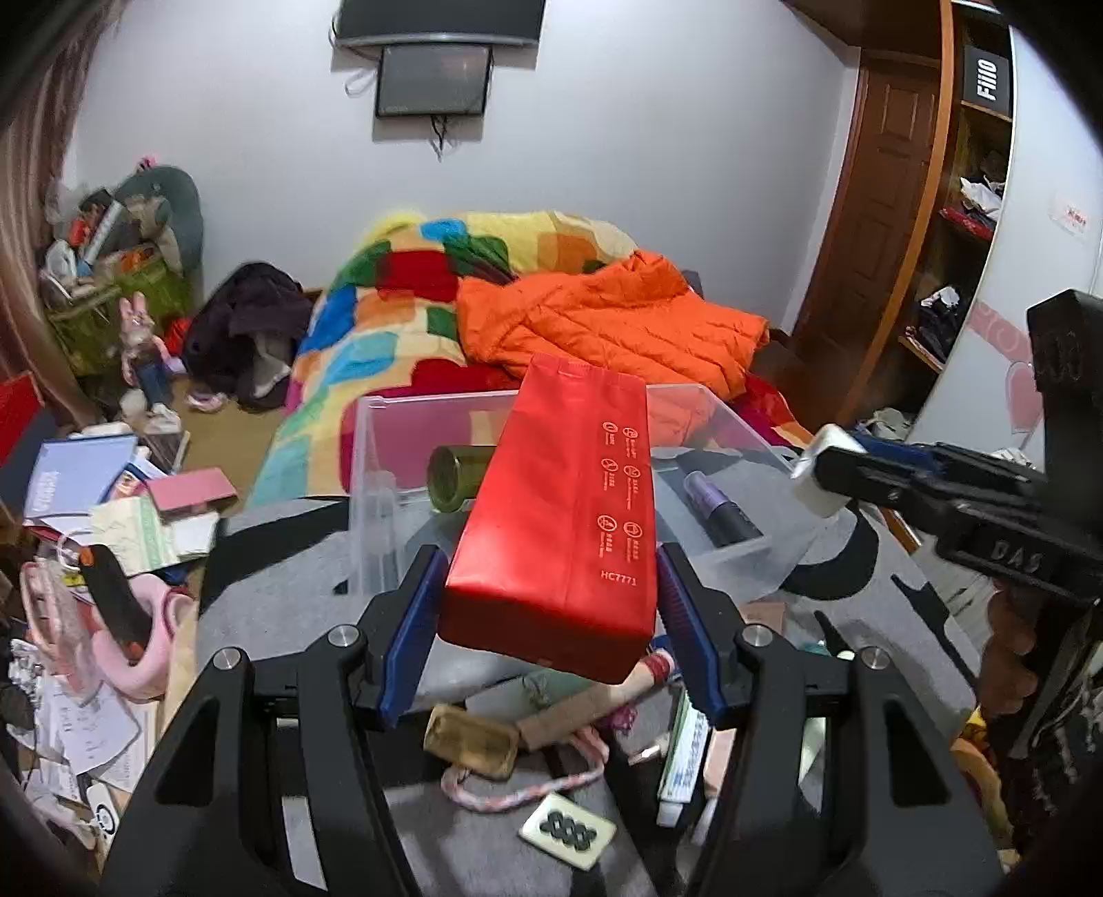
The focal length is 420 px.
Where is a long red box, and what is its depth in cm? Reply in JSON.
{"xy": [558, 510], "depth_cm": 11.6}
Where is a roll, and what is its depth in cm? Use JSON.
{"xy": [817, 497], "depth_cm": 16.0}
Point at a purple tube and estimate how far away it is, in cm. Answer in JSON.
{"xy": [717, 507], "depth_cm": 28.5}
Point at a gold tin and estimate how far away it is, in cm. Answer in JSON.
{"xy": [473, 742], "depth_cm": 14.4}
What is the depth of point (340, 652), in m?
0.07
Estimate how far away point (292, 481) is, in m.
0.40
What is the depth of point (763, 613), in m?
0.21
